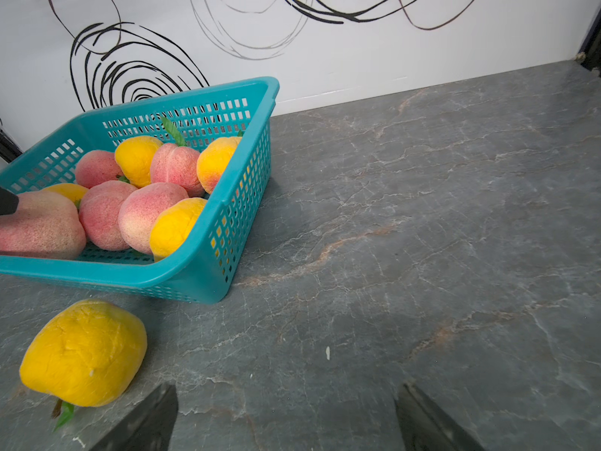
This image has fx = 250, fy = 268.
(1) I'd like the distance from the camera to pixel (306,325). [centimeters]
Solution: It's about 21.4 cm away.
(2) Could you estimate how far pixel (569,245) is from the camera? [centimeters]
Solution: 21.5 cm.
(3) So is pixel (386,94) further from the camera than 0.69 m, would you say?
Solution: no
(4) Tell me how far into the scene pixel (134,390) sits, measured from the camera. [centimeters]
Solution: About 20.7 cm.
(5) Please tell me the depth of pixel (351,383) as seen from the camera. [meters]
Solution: Approximately 0.182 m.
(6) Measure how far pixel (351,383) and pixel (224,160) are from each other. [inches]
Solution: About 9.0 in apart.
